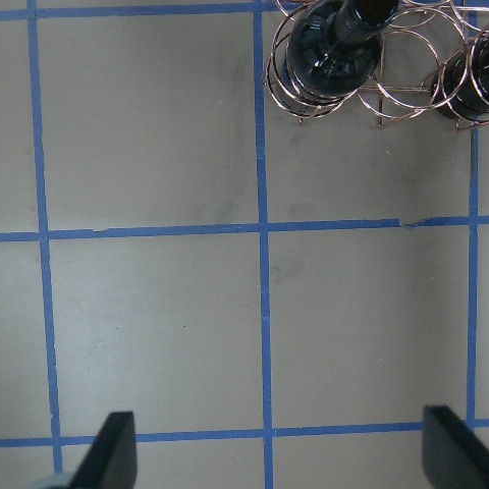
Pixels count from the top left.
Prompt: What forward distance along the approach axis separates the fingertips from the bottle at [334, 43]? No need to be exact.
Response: Approximately 19 centimeters.

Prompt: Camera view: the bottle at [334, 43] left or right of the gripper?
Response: Right.

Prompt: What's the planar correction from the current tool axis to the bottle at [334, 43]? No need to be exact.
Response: 5 centimeters to the right, 18 centimeters up.

